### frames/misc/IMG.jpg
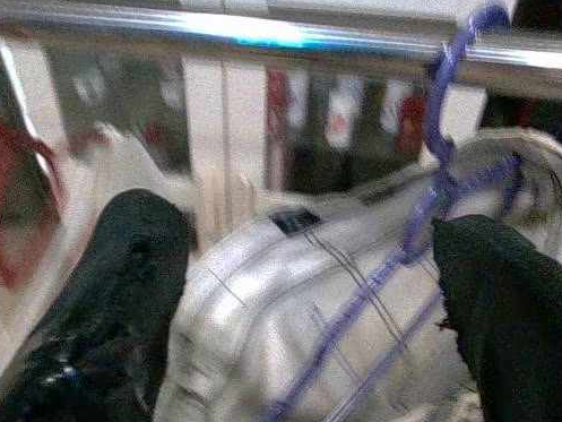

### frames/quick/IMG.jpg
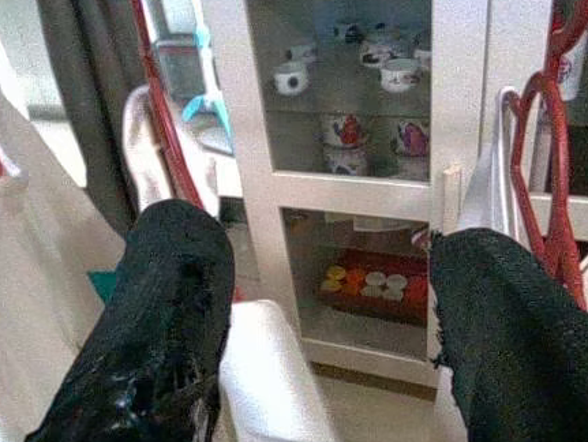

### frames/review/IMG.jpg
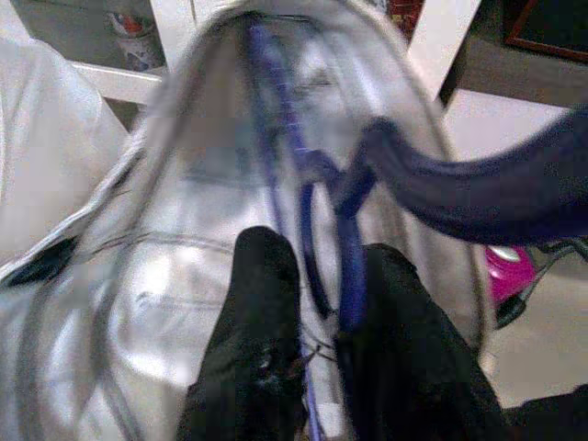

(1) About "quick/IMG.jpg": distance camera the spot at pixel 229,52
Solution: 75.5 cm.
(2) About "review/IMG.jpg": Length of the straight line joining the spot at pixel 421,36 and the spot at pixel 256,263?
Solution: 45.9 cm.
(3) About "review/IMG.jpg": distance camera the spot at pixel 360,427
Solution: 6.6 cm.
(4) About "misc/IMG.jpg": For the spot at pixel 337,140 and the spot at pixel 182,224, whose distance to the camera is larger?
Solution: The spot at pixel 337,140.
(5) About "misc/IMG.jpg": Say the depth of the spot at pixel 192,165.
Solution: 75.7 cm.
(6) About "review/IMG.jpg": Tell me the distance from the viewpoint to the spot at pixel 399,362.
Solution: 6.2 cm.
